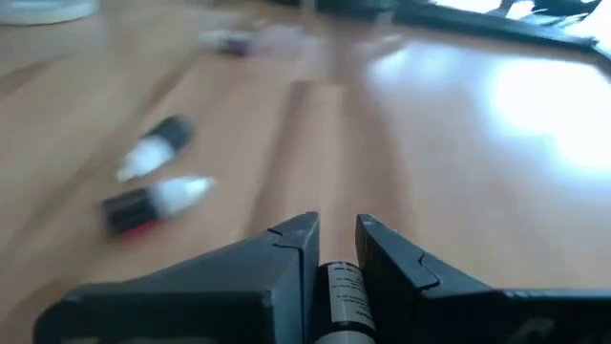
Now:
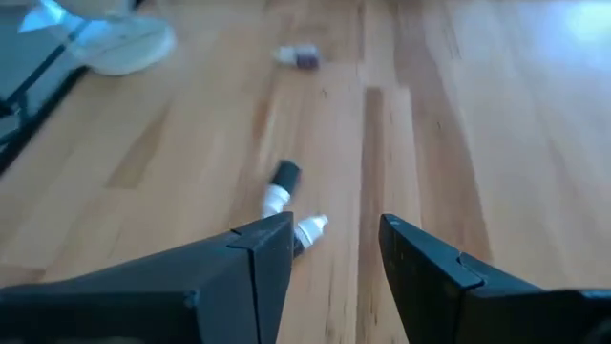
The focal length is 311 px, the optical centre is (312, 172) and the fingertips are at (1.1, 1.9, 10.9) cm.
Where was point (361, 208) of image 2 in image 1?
[263, 179]
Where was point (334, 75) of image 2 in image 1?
[263, 65]
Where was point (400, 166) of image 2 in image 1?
[318, 147]
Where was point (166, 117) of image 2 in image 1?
[50, 65]
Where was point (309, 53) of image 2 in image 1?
[242, 40]
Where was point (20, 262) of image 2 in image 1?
out of view
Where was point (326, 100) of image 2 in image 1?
[246, 83]
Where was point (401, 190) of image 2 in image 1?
[314, 166]
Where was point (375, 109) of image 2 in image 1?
[301, 98]
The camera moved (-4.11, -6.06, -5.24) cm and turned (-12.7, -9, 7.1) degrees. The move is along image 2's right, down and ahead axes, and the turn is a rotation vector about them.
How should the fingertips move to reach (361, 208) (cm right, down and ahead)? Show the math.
In image 1: (263, 179)
Lens distortion: small
With the camera's turn undone = (263, 179) rotated by (12.7, 9, -7.1) degrees = (309, 113)
Disparity in y = 113 − 208 = -95 px
Pixels from centre = 113 − 172 = -59 px
Depth = (focal length × move down − pixels from centre × move ahead) / disparity = (311 × (-6.06) − (-59) × (-5.24)) / (-95) = (-1884.66 − 309.16) / (-95) = -2193.82 / (-95) = 23.1 cm
Right of the camera = (x − centre x) × depth / focal length = (361 − 312) × 23.1 / 311 = 3.6 cm
Down from the camera = (y − centre y) × depth / focal length = (208 − 172) × 23.1 / 311 = 2.7 cm
From the fingertips = (right, down, depth) − fingertips = (3.6, 2.7, 23.1) − (1.1, 1.9, 10.9) = (2.5, 0.8, 12.2) cm
Between the fingers? no
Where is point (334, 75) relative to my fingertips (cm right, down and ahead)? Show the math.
In image 1: (263, 65)
Lens distortion: small
With the camera's turn undone = (263, 65) rotated by (12.7, 9, -7.1) degrees = (291, -12)
Disparity in y = -12 − 75 = -87 px
Pixels from centre = -12 − 172 = -184 px
Depth = (focal length × move down − pixels from centre × move ahead) / disparity = (311 × (-6.06) − (-184) × (-5.24)) / (-87) = (-1884.66 − 964.16) / (-87) = -2848.82 / (-87) = 32.7 cm
Right of the camera = (x − centre x) × depth / focal length = (334 − 312) × 32.7 / 311 = 2.3 cm
Down from the camera = (y − centre y) × depth / focal length = (75 − 172) × 32.7 / 311 = -10.2 cm
From the fingertips = (right, down, depth) − fingertips = (2.3, -10.2, 32.7) − (1.1, 1.9, 10.9) = (1.2, -12.1, 21.8) cm
Between the fingers? no
